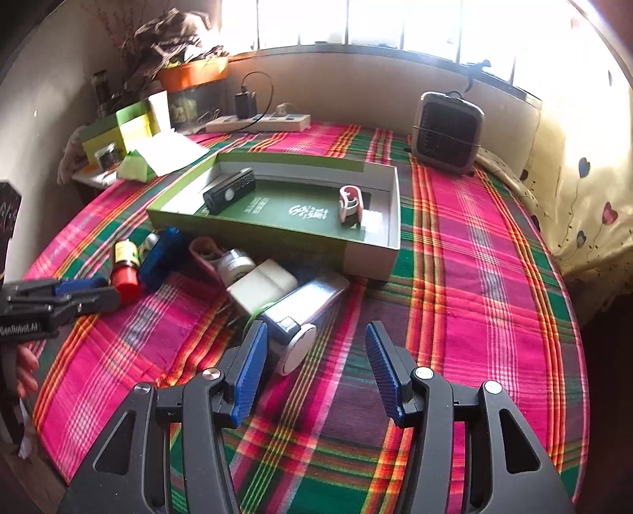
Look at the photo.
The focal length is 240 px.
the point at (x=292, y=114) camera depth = 0.502 m
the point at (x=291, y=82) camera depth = 0.540 m
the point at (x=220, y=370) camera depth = 0.078 m
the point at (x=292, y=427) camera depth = 0.115 m
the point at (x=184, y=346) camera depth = 0.146 m
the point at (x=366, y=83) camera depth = 0.472 m
